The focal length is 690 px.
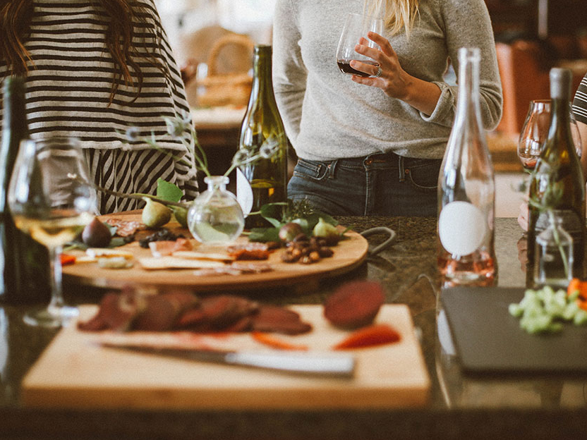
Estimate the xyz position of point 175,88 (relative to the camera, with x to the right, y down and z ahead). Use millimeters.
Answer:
(-314, -350, 1831)

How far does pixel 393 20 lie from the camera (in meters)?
1.64

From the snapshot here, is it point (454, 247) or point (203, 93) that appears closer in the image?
point (454, 247)

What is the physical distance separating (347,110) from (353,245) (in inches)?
27.7

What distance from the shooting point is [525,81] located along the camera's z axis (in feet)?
20.0

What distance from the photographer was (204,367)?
0.65 meters

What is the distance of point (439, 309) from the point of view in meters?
0.88

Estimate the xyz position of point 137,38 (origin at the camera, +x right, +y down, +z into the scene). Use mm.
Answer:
(-396, -462, 1751)

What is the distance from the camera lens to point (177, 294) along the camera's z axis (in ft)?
2.56

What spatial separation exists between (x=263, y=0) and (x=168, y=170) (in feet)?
22.0

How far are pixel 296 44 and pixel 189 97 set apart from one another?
96.4 inches

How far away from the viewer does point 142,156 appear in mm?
1781

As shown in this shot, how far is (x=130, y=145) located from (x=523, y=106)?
5110 mm

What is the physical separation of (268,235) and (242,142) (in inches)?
12.2

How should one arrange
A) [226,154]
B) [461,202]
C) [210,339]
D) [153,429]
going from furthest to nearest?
[226,154]
[461,202]
[210,339]
[153,429]

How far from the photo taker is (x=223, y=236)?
41.9 inches

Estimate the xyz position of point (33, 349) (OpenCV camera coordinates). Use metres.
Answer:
(-0.28, 0.14, 0.75)

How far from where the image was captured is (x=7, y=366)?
71 centimetres

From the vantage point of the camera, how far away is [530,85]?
242 inches

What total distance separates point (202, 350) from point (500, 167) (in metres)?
5.30

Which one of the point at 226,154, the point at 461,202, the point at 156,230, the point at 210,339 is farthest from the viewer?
the point at 226,154

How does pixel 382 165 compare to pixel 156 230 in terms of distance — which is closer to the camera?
pixel 156 230

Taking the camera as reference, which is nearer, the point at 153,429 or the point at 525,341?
the point at 153,429
